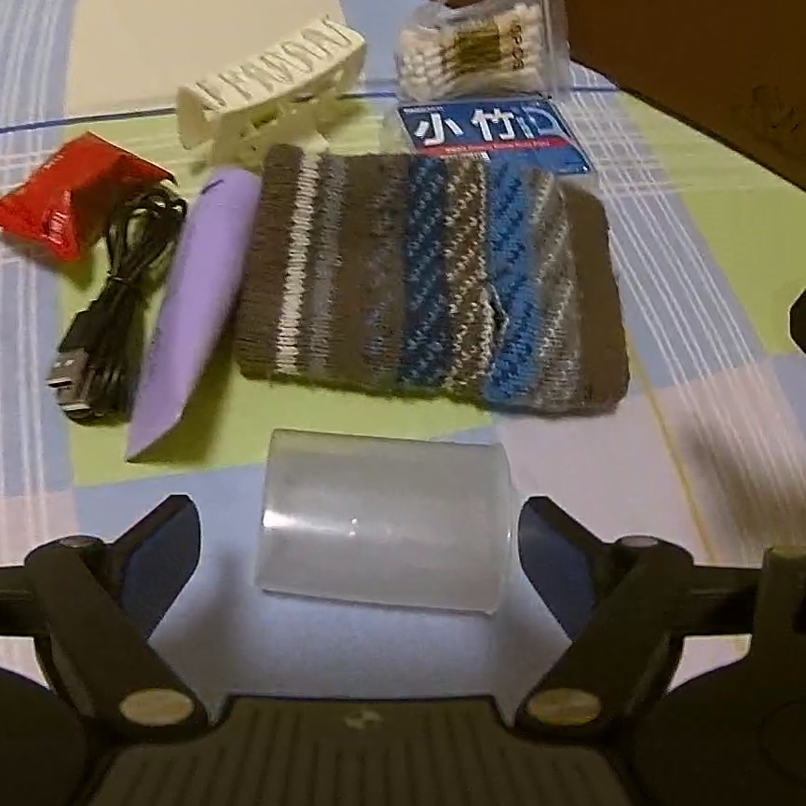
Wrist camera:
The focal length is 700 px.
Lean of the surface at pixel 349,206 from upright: 53 deg
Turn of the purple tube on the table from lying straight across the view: 83 deg
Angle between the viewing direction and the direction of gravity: 26 deg
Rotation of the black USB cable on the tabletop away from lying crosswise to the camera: 85 deg
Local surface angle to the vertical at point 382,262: 76 deg
